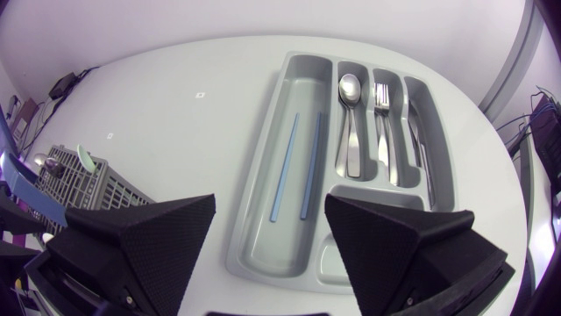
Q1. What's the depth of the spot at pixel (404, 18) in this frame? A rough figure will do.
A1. approximately 39 centimetres

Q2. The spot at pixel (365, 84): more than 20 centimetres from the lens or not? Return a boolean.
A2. true

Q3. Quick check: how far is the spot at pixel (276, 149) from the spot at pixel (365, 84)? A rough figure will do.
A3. approximately 19 centimetres

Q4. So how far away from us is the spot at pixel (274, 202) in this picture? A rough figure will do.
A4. approximately 24 centimetres

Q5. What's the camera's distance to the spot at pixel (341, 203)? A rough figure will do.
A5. approximately 9 centimetres

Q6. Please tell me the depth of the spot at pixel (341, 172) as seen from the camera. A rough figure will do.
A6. approximately 26 centimetres

